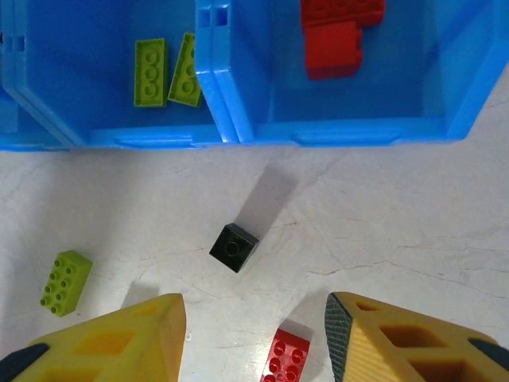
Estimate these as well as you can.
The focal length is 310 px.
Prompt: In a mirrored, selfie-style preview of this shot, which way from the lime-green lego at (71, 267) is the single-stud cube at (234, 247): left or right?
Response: Left.

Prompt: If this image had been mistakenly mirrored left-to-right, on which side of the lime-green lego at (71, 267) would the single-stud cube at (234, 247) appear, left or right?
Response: Left.

